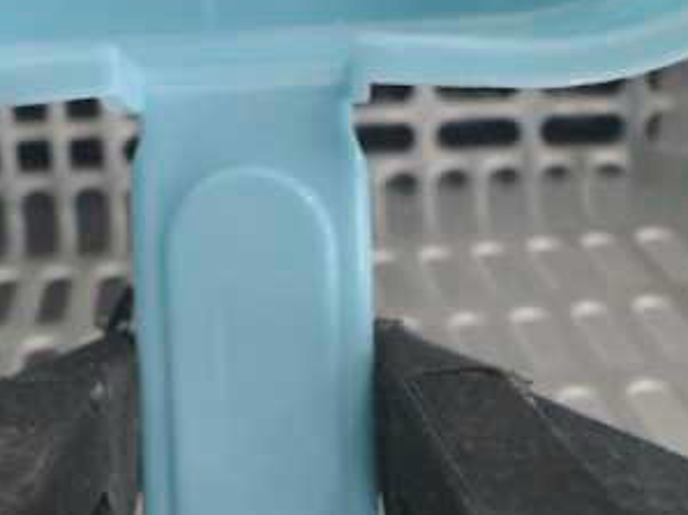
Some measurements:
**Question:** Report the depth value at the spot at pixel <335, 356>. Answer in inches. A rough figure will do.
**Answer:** 6

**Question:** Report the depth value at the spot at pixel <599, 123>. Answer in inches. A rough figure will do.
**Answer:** 16

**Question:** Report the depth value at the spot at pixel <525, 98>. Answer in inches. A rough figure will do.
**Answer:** 16

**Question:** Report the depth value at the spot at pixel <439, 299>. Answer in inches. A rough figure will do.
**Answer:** 15

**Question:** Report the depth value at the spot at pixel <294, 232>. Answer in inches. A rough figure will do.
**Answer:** 6

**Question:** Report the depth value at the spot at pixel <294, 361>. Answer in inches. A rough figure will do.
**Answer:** 6

